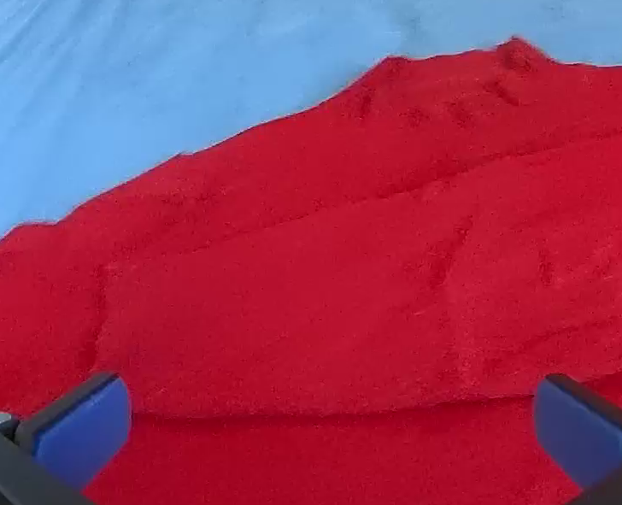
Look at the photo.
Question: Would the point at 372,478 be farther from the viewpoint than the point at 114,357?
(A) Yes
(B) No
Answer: B

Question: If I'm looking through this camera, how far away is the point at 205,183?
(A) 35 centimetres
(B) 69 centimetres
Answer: A

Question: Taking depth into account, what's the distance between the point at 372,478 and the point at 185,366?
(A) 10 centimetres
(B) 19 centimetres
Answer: A

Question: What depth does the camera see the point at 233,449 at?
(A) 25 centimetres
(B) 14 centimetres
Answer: A

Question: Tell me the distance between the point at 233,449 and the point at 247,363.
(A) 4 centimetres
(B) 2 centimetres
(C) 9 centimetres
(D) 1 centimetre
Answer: A

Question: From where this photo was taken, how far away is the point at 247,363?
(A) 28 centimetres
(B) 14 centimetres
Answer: A

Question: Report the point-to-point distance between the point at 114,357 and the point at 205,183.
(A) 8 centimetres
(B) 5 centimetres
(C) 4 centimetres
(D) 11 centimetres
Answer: D

